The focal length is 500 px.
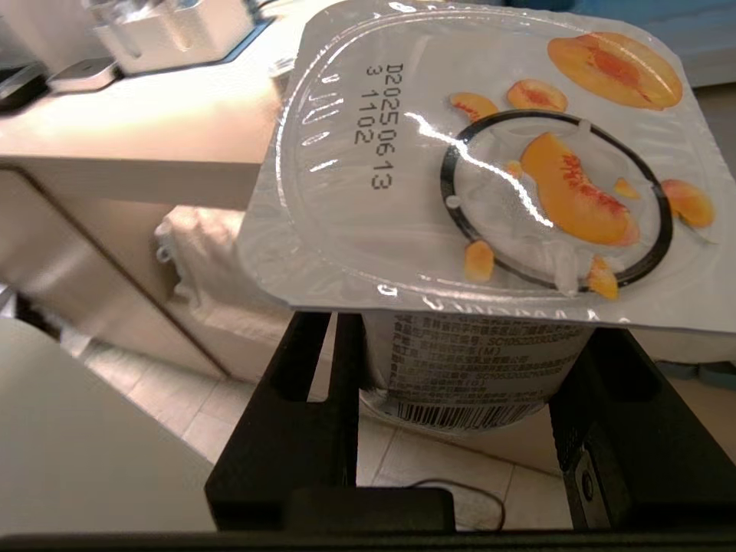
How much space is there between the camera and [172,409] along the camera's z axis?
66.86 inches

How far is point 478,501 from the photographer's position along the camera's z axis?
1.178 metres

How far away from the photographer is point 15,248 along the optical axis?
1.483 meters

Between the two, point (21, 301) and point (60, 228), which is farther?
point (21, 301)

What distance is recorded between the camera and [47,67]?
121.6 centimetres

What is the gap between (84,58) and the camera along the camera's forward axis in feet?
3.971

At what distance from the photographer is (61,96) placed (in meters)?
1.174

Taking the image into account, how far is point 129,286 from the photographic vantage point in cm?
130.9

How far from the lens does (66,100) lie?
114.6 cm

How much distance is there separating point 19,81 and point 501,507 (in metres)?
1.462

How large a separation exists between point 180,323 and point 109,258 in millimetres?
274

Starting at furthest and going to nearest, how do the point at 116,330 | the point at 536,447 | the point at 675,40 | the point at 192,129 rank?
the point at 116,330
the point at 536,447
the point at 192,129
the point at 675,40

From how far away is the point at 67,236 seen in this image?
47.72 inches

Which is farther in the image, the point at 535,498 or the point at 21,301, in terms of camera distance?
the point at 21,301

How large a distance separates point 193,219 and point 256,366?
0.438 metres

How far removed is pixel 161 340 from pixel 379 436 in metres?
0.747

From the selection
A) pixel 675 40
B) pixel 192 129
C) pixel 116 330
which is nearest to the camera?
pixel 675 40

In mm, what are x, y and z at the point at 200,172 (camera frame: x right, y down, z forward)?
(-243, -151, 756)

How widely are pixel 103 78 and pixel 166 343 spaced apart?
2.593 feet

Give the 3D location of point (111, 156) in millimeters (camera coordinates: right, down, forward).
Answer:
(-415, -195, 847)

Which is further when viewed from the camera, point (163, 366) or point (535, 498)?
point (163, 366)

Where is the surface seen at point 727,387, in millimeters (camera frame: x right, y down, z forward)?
(579, 180, 760)

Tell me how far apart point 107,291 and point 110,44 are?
0.658 m
